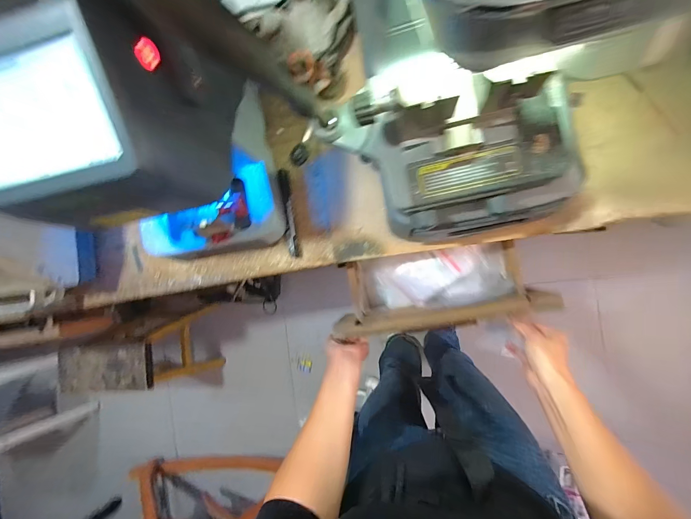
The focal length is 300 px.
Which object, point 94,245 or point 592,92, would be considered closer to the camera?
point 592,92

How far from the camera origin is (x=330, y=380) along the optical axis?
0.436 meters

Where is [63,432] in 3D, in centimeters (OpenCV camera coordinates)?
(-123.1, 75.2, 131.9)

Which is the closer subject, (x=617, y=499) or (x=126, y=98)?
(x=126, y=98)

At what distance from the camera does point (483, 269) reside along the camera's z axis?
1.653ft

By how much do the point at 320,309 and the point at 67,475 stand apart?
138.3cm

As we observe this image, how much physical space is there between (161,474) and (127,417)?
0.972 feet

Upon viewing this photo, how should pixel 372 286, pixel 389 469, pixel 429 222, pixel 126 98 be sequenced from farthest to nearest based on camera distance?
1. pixel 372 286
2. pixel 389 469
3. pixel 429 222
4. pixel 126 98

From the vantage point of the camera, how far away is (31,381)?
130.7 centimetres

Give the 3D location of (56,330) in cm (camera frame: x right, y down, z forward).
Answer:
(-57.8, 14.3, 60.5)

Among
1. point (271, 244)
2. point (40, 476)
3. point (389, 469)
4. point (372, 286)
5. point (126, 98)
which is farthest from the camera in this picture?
point (40, 476)

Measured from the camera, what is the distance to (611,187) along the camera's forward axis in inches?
16.45

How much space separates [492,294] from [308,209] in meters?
0.335

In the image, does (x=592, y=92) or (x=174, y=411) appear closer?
(x=592, y=92)

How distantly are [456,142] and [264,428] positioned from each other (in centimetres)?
139.0

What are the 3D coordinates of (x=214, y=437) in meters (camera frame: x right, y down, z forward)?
(-0.579, 0.785, 1.337)

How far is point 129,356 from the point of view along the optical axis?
0.889 meters

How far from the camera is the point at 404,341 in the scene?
3.606 feet

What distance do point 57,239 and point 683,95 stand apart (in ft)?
2.921

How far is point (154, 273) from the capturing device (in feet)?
1.736

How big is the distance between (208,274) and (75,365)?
0.800 m

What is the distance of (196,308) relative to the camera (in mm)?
1340

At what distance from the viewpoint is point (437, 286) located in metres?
0.532
